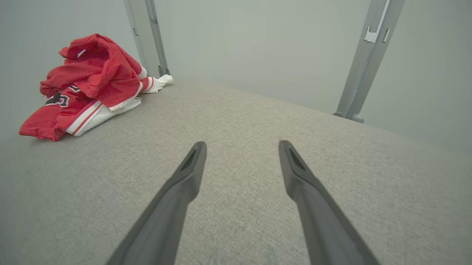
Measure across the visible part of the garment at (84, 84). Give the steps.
True size ≈ 15.0 cm
Edges: (65, 47), (103, 121)
Size in the image = √((103 - 65)² + (121 - 47)²) = 83 px
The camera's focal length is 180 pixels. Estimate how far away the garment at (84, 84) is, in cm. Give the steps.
Depth = focal length · true size / size in the image = 180 · 15.0 / 83 = 32.5 cm
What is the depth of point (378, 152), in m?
0.263
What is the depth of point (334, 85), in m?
0.603
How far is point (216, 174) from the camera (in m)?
0.230
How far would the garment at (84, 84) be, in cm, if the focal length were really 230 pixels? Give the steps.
Depth = focal length · true size / size in the image = 230 · 15.0 / 83 = 41.6 cm
